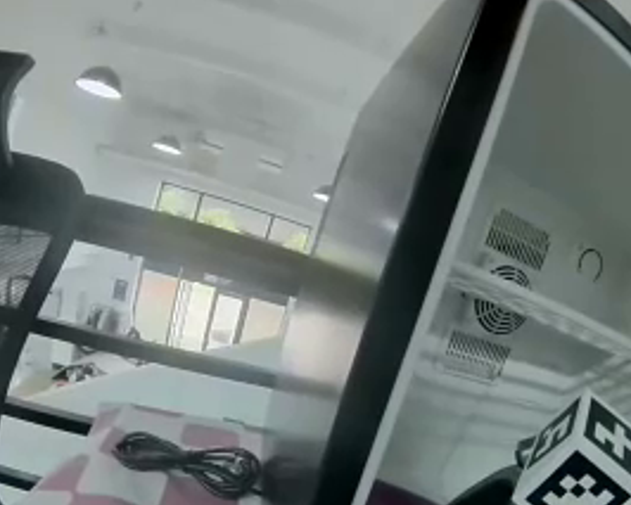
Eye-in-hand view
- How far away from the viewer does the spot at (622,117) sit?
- ~204 mm.
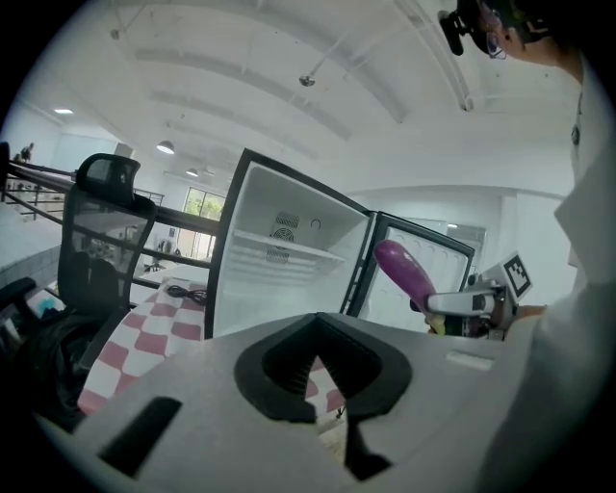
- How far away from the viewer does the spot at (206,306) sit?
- ~274 mm.
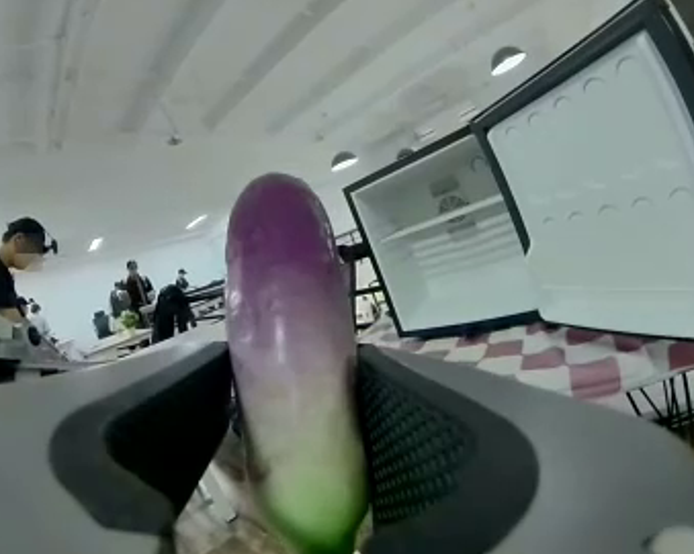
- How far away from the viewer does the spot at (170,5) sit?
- ~1871 mm.
